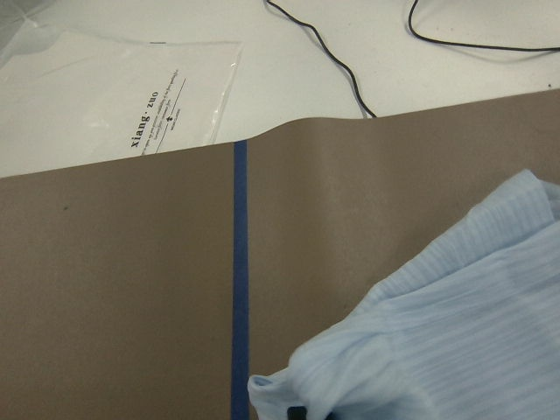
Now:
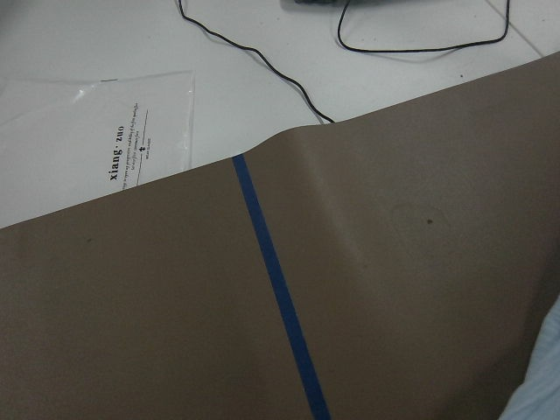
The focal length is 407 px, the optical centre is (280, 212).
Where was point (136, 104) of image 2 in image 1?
[176, 71]
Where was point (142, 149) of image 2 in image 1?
[169, 119]
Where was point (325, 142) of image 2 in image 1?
[342, 139]
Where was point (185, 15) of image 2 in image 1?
out of view
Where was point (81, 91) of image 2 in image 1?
[128, 51]
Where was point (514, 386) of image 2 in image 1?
out of view
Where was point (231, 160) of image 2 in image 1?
[232, 145]
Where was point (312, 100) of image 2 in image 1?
[361, 90]
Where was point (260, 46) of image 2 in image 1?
[318, 24]
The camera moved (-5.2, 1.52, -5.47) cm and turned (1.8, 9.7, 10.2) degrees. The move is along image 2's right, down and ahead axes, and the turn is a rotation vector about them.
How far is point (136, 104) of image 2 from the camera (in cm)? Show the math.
In image 1: (176, 71)
Lens distortion: small
Corrected for the turn = (176, 71) rotated by (-1.8, -9.7, -10.2) degrees = (76, 104)
Parallax in x = 76 − 136 = -60 px
Pixels from centre = 76 − 280 = -204 px
Depth = (focal length × move right − pixels from centre × move ahead) / parallax = (407 × (-5.2) − (-204) × (-5.47)) / (-60) = (-2116.4 − 1115.88) / (-60) = -3232.28 / (-60) = 53.9 cm
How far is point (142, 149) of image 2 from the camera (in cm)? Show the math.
In image 1: (169, 119)
Lens distortion: small
Corrected for the turn = (169, 119) rotated by (-1.8, -9.7, -10.2) degrees = (77, 155)
Parallax in x = 77 − 142 = -65 px
Pixels from centre = 77 − 280 = -203 px
Depth = (focal length × move right − pixels from centre × move ahead) / parallax = (407 × (-5.2) − (-203) × (-5.47)) / (-65) = (-2116.4 − 1110.41) / (-65) = -3226.81 / (-65) = 49.6 cm
